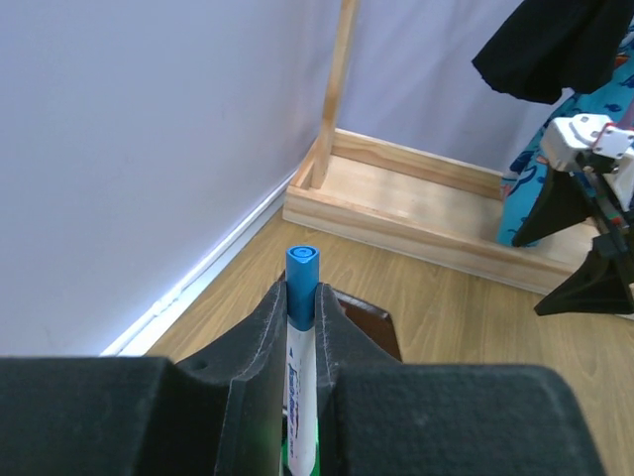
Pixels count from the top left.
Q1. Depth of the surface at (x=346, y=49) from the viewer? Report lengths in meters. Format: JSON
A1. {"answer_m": 0.495}

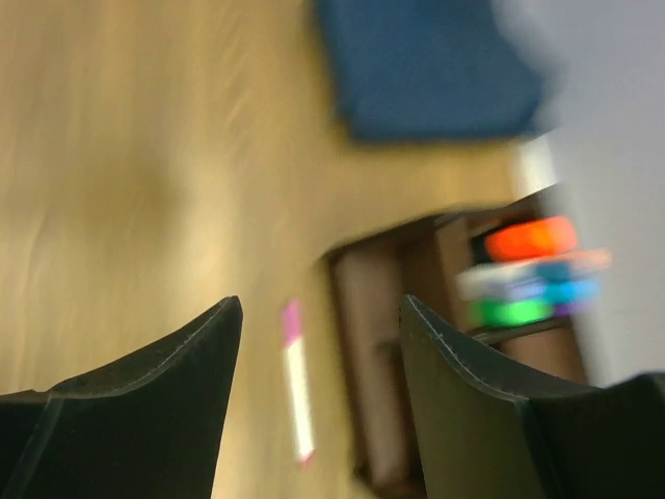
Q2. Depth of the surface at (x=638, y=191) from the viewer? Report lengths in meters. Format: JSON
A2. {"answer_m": 0.392}

